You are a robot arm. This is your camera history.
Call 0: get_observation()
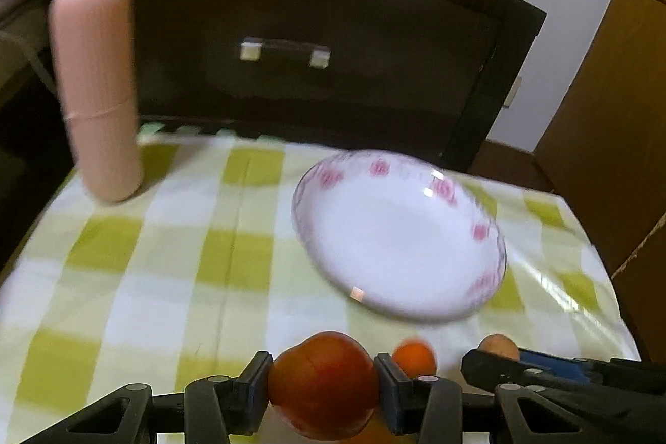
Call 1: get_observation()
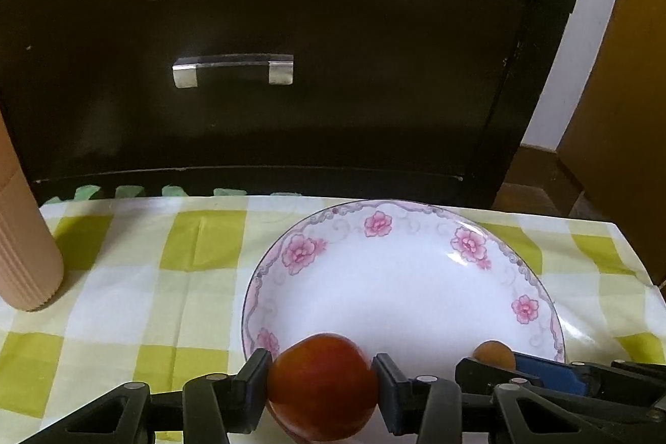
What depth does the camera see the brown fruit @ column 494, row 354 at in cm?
About 18.6cm
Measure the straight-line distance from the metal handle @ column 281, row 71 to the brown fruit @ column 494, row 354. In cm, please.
About 23.7cm
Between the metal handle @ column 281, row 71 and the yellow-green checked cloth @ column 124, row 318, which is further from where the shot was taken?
The metal handle
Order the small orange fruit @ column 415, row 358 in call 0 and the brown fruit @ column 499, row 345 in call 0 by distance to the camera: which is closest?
The brown fruit
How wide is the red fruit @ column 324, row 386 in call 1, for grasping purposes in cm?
About 3.9cm
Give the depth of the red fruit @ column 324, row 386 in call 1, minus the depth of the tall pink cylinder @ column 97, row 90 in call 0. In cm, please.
-8.7cm
